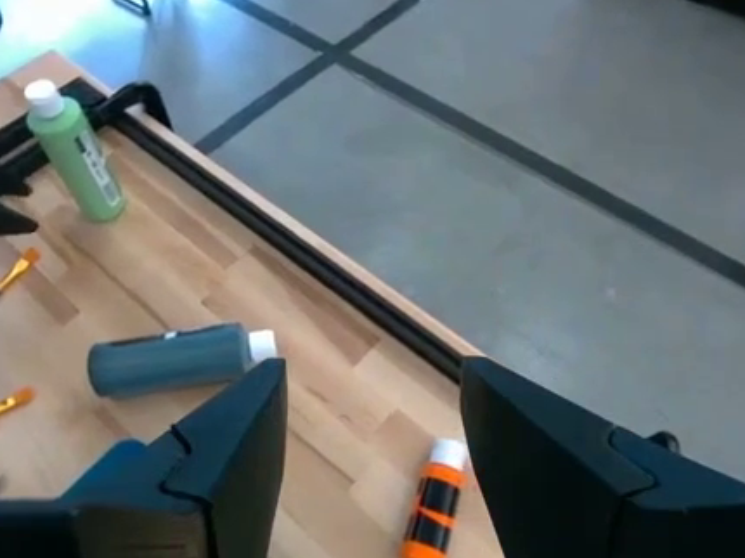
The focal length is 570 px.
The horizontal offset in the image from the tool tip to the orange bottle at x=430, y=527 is 2.5 in to the right.
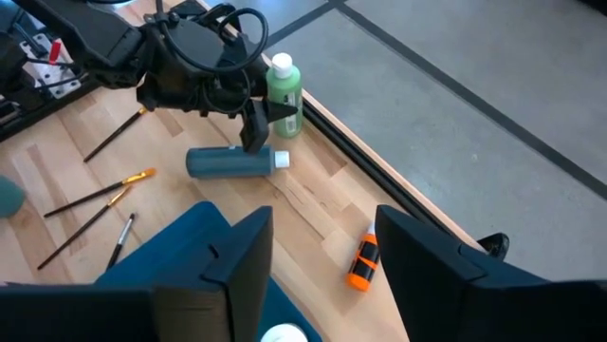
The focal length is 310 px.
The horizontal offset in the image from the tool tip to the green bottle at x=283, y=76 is 1.5 in to the left.
